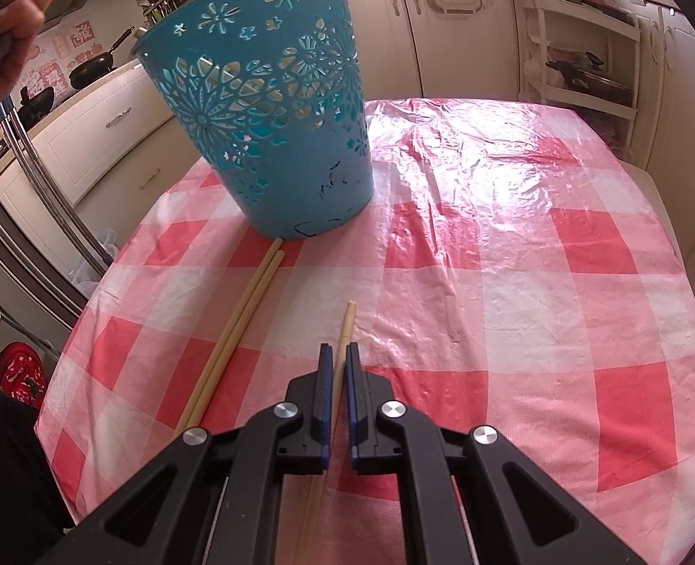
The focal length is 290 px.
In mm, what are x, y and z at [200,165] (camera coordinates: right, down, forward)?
(-190, -152, 324)

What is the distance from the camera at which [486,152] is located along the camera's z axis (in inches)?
8.15

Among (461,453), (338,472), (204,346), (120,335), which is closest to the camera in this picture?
(461,453)

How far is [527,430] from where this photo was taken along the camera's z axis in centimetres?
8.8

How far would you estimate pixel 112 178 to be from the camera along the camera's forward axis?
32.13 inches

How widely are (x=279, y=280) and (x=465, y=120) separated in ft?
0.808

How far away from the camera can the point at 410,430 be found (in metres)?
0.070

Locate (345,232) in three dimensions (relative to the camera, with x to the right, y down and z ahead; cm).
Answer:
(-0.1, -3.2, 18.3)

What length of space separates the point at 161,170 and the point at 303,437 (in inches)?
55.36

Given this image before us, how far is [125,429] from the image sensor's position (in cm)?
12.1

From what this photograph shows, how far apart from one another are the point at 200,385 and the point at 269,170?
119 millimetres

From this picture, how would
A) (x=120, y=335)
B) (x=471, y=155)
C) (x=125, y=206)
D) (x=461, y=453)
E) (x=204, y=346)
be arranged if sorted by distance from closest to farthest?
(x=461, y=453), (x=204, y=346), (x=120, y=335), (x=471, y=155), (x=125, y=206)

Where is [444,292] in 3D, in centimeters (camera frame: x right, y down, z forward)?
(4.8, 0.5, 13.9)

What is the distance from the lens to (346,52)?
118 millimetres

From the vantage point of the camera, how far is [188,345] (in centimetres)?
15.4

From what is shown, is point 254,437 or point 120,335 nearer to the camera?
point 254,437

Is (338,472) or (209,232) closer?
(338,472)

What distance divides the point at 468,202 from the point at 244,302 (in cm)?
15.3

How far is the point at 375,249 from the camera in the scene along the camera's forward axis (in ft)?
0.551

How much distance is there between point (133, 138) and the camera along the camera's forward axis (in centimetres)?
85.1

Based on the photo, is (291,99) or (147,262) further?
(147,262)

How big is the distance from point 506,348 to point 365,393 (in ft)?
0.225

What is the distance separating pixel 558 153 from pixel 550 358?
0.644ft
